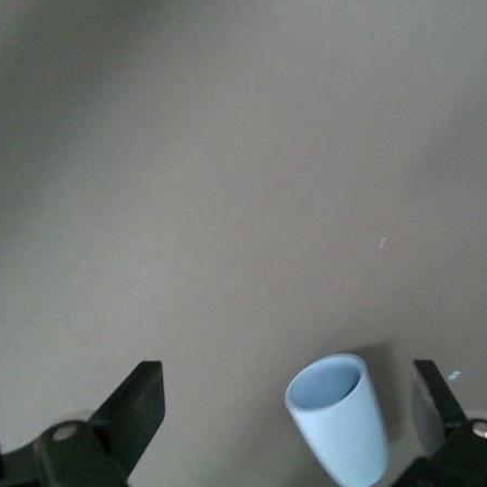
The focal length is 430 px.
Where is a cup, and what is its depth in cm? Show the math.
Pixel: (339, 417)
Edge pixels: (303, 437), (380, 410)
Span in the image = √((380 − 303)² + (437 − 410)²) = 82 px
Actual span ≈ 7.3 cm
Distance = focal length × actual span / span in the image = 430 × 7.3 / 82 = 38.3 cm
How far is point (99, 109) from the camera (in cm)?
40.1
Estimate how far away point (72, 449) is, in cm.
9.9
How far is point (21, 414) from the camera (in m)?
0.464
